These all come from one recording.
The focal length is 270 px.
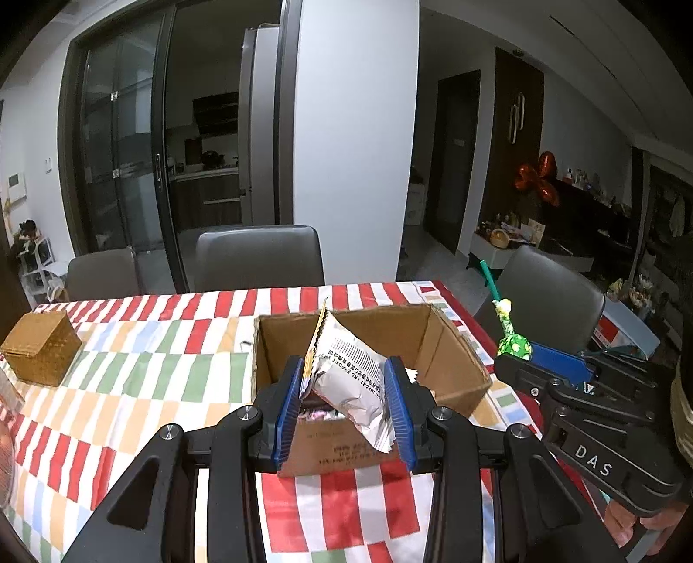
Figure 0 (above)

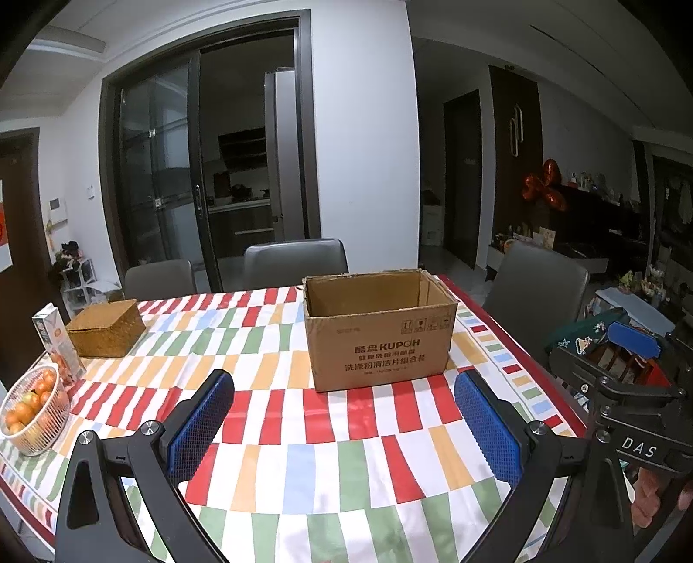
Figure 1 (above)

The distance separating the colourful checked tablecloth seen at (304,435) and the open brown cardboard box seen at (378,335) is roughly 18.7 cm.
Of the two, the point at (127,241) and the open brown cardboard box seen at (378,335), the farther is the point at (127,241).
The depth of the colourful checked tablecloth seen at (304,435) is 34.2 cm.
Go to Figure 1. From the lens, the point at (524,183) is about 213.5 cm away.
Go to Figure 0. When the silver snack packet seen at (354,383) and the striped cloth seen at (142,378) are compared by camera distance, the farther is the striped cloth.
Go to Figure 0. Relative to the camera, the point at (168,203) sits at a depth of 123.2 cm.
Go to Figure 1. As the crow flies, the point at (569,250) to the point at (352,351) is 308.2 cm.
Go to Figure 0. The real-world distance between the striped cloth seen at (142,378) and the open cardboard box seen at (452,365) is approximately 50.7 cm.
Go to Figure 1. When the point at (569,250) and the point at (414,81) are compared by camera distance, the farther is the point at (569,250).
